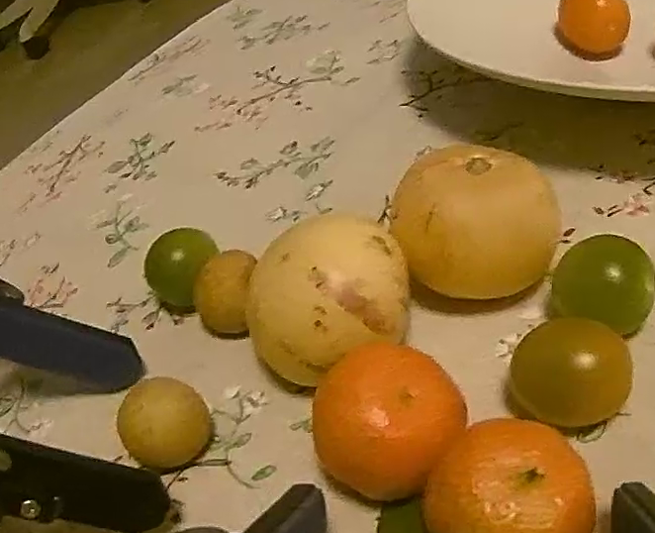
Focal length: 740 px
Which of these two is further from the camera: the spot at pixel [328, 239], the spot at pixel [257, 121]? The spot at pixel [257, 121], by depth.
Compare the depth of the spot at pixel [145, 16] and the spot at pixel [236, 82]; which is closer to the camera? Looks like the spot at pixel [236, 82].
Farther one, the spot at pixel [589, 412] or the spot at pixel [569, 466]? The farther one is the spot at pixel [589, 412].
